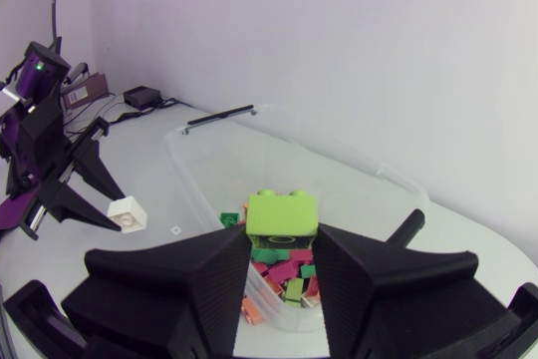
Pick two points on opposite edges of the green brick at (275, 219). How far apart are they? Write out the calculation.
Physical size ≈ 3.0 cm
Edge pixels: (246, 219), (317, 219)
Size in the image = 317 − 246 = 71 px
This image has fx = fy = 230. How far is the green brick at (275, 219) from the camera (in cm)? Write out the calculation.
Distance from the camera = focal length × physical size / size in the image = 230 × 3.0 / 71 = 9.7 cm
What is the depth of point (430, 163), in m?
0.425
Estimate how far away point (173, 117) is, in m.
0.740
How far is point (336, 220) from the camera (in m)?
0.324
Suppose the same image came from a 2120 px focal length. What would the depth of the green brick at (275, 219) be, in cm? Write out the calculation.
Distance from the camera = focal length × physical size / size in the image = 2120 × 3.0 / 71 = 89.6 cm
